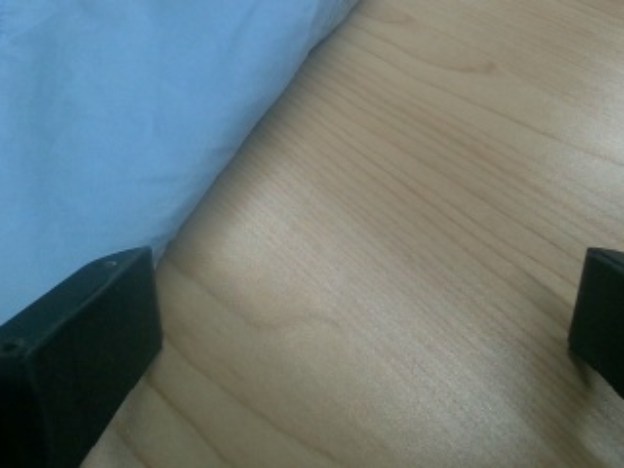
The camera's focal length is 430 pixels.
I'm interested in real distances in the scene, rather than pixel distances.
| distance between pixel (119, 412) and pixel (32, 43) | 0.108 m. |
| range to pixel (554, 431) | 0.085 m. |
| range to pixel (125, 305) | 0.072 m. |
| est. distance pixel (394, 114) to pixel (125, 305) | 0.091 m. |
| greater camera distance (pixel (32, 43), pixel (119, 412)) | Pixel (32, 43). |
